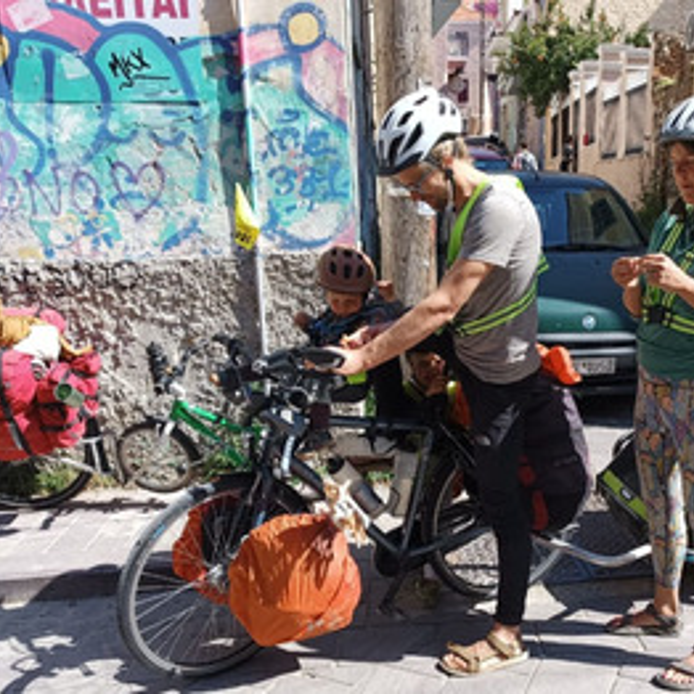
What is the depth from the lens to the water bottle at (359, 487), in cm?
274.6
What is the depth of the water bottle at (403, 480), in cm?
286.5
